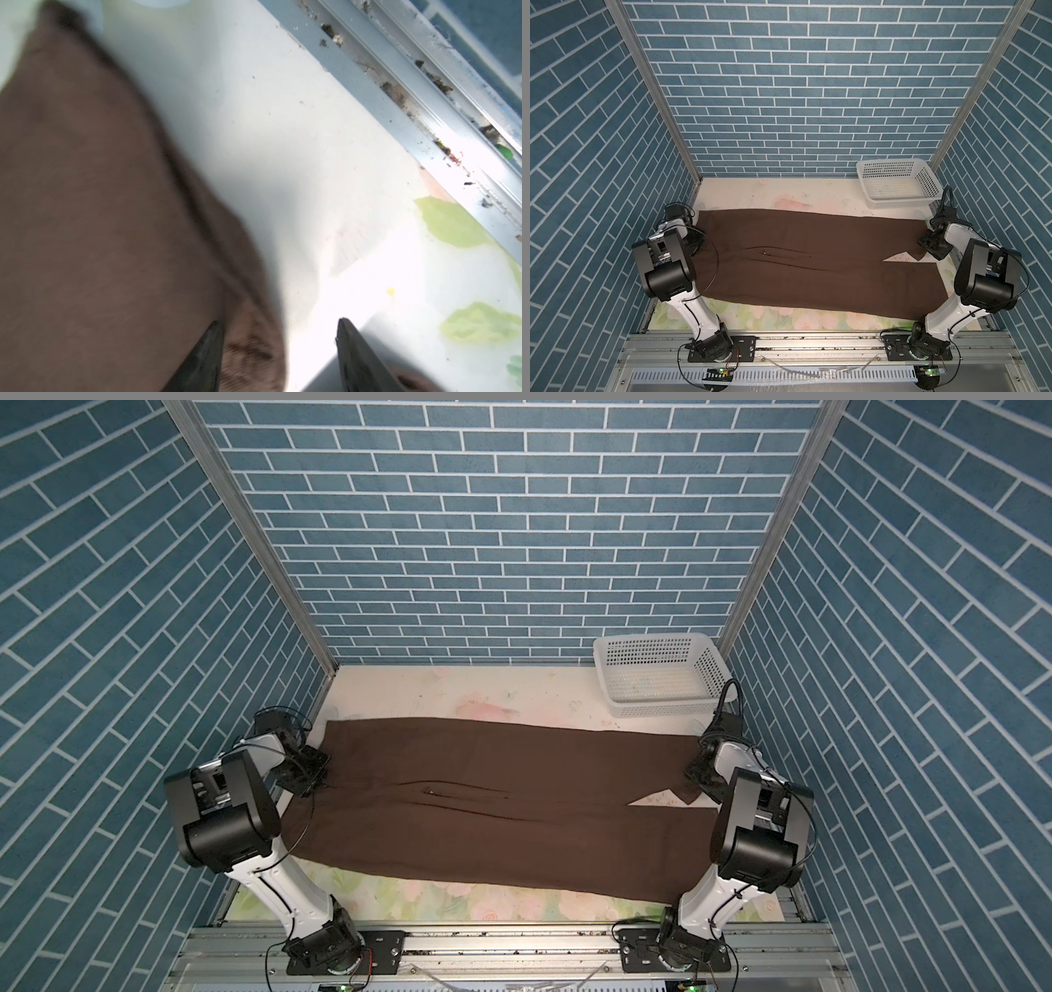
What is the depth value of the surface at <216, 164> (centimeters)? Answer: 11.2 cm
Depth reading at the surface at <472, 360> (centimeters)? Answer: 10.7 cm
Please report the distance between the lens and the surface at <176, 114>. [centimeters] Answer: 11.2 cm
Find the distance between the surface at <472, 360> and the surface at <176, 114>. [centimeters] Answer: 19.5 cm
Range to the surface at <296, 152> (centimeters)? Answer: 10.8 cm
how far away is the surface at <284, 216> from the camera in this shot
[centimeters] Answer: 11.1 cm
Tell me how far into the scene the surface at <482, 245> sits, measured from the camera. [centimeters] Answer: 10.2 cm
